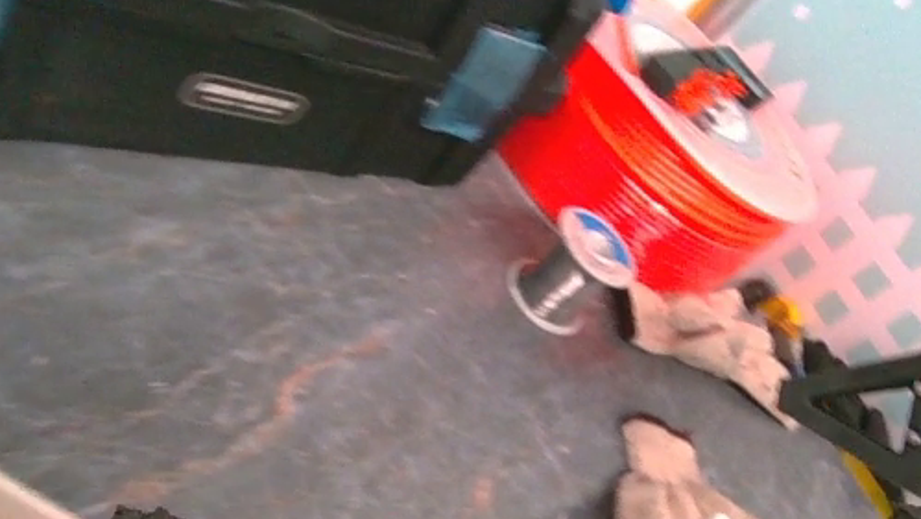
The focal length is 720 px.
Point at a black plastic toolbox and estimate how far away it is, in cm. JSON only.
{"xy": [349, 24], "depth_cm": 35.1}
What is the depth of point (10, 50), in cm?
28.6
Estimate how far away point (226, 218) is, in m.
0.386
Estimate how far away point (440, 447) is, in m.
0.385
